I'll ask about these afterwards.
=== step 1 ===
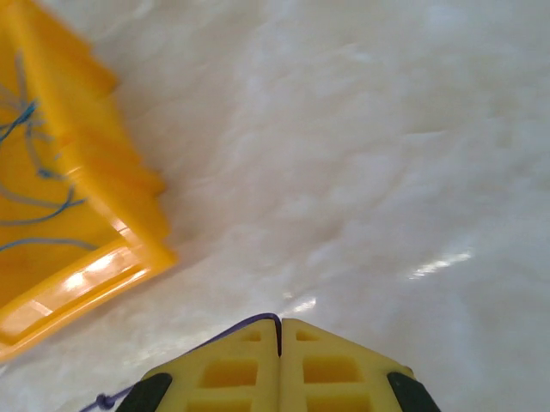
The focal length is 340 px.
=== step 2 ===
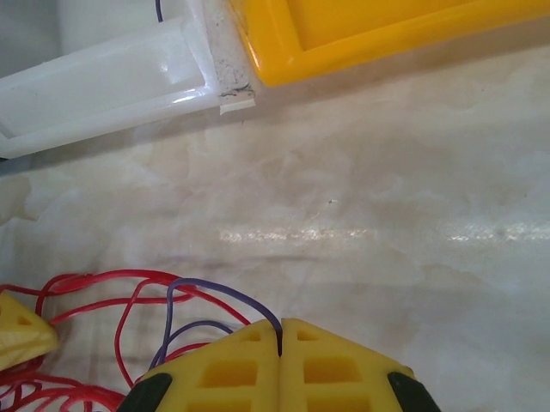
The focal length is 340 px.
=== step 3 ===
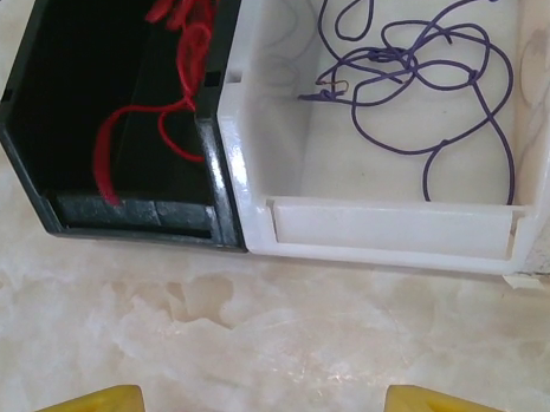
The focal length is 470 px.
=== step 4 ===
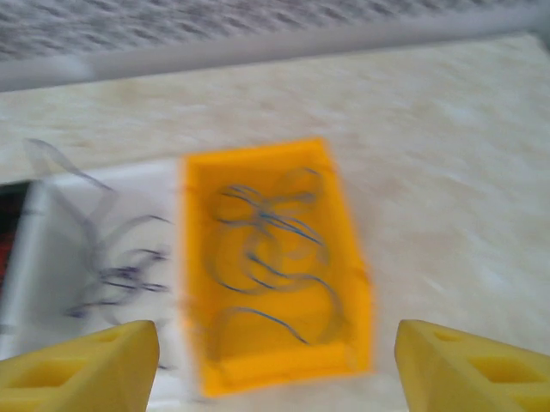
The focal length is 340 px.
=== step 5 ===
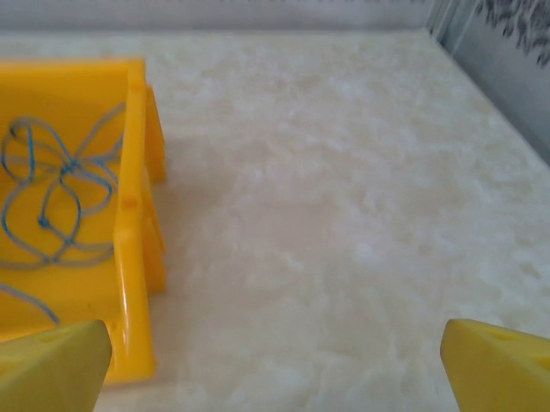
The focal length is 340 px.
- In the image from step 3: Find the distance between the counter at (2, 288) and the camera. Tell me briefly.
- I'd estimate 28.8cm.
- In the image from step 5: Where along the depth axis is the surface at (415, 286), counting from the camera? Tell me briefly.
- It's 21.0cm away.
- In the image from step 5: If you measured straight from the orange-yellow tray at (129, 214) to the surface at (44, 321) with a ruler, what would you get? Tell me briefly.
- Approximately 9.9cm.
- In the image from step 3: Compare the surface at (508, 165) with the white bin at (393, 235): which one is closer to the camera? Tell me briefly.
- It looks like the white bin at (393, 235) is nearer.
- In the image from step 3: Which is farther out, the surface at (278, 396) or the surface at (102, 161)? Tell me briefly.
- The surface at (102, 161), I'd say.
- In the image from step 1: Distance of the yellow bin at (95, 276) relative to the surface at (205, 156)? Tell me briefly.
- roughly 9.2cm
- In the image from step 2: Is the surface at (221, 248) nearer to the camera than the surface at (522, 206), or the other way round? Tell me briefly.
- It looks like the surface at (522, 206) is nearer.
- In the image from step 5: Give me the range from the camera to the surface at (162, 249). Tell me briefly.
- The camera is 21.1cm from the surface at (162, 249).
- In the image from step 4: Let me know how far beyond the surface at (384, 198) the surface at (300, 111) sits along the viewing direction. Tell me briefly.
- My estimate is 6.8cm.
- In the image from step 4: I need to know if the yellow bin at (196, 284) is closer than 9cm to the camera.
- No
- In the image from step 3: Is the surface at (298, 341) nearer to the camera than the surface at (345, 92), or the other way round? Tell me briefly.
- The surface at (298, 341).
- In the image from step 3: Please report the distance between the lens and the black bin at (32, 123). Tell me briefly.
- Close to 23.0cm.
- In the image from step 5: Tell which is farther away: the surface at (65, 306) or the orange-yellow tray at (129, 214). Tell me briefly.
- I think the surface at (65, 306).
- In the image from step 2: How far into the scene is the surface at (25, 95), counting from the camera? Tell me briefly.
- 12.2cm or so.
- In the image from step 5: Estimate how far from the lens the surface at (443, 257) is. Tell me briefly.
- It's about 22.5cm away.
